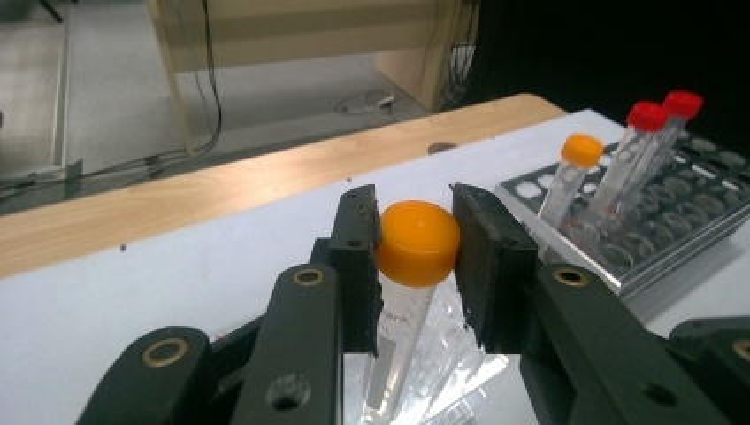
**Question:** Tell me the move, in the camera's own directions (left/right, up/down, forward/back), that brings the red cap at 650,114 to where the orange cap at 582,147 is.
**Answer:** left: 5.6 centimeters, then down: 2.6 centimeters, then back: 2.4 centimeters

**Question:** In terms of width, is the orange cap at 582,147 larger than 3.3 centimeters? Reply YES or NO.
**Answer:** NO

